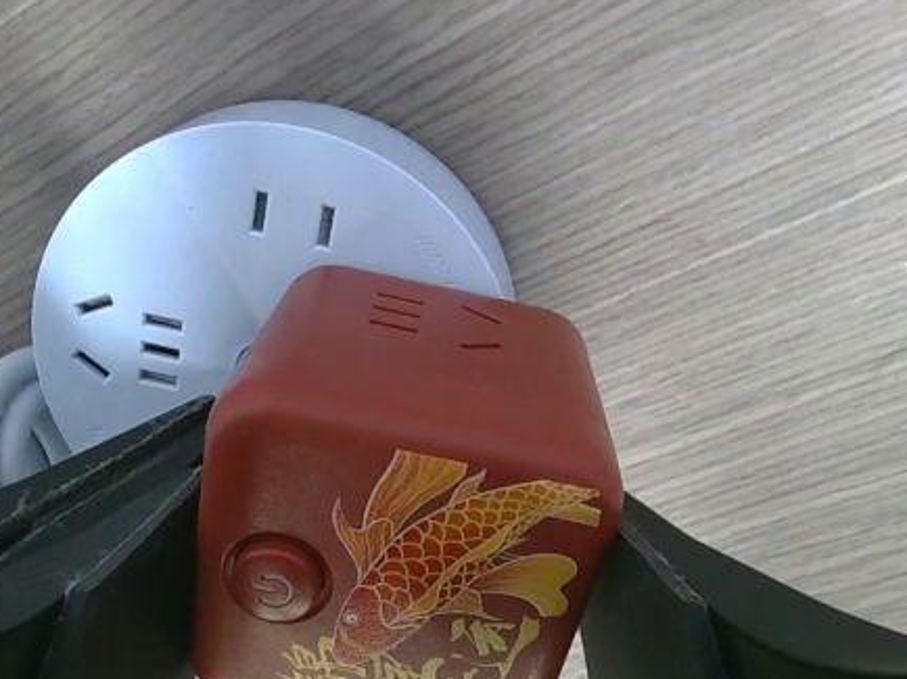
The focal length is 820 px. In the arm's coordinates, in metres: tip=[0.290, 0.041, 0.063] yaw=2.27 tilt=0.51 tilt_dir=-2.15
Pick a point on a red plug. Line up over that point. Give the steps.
Red plug: at (410, 506)
Going straight down, the gripper lands at: (391, 488)
Offset right in the picture ~ 0.010 m
Offset up in the picture ~ 0.019 m (measured in the arm's xy plane; from this camera angle, the point appears below the landing spot)
Picture right, in the arm's axes = (cos(yaw), sin(yaw)) = (cos(2.27), sin(2.27)) = (-0.644, 0.765)
Picture up, in the arm's axes = (-sin(yaw), cos(yaw)) = (-0.765, -0.644)
Move = offset right * picture right + offset up * picture up = 0.010 * (-0.644, 0.765) + 0.019 * (-0.765, -0.644) = (-0.021, -0.005) m
New position = tip + move = (0.290, 0.041) + (-0.021, -0.005) = (0.269, 0.036) m
Length of the move = sqrt((-0.021)**2 + (-0.005)**2) = 0.022 m
Already lined up (within 0.02 m)? 0.022 >= 0.02, so no
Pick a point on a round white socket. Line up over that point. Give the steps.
Round white socket: at (182, 245)
Going straight down, the gripper lands at: (391, 488)
Offset right in the picture ~ -0.044 m
Offset up in the picture ~ 0.040 m
Picture right, in the arm's axes = (cos(yaw), sin(yaw)) = (cos(2.27), sin(2.27)) = (-0.644, 0.765)
Picture up, in the arm's axes = (-sin(yaw), cos(yaw)) = (-0.765, -0.644)
Move = offset right * picture right + offset up * picture up = -0.044 * (-0.644, 0.765) + 0.040 * (-0.765, -0.644) = (-0.002, -0.059) m
New position = tip + move = (0.290, 0.041) + (-0.002, -0.059) = (0.288, -0.018) m
Length of the move = sqrt((-0.002)**2 + (-0.059)**2) = 0.059 m
Already lined up (within 0.02 m)? 0.059 >= 0.02, so no
